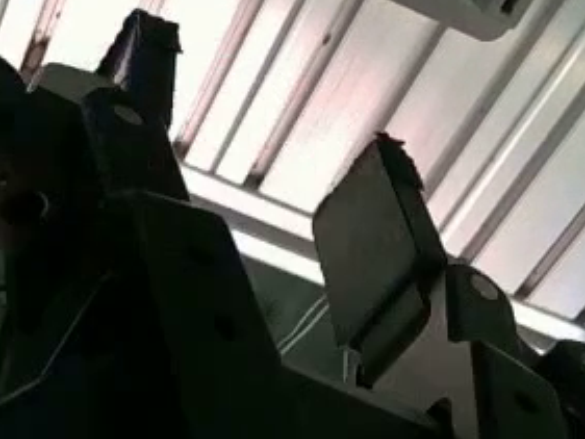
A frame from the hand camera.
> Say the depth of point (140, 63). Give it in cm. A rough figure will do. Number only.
13
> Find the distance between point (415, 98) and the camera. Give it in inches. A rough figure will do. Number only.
15
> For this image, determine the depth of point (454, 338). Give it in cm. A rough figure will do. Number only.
11
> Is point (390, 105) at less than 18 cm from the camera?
No.
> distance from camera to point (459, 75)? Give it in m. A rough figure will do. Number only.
0.39
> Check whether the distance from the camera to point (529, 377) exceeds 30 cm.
No.
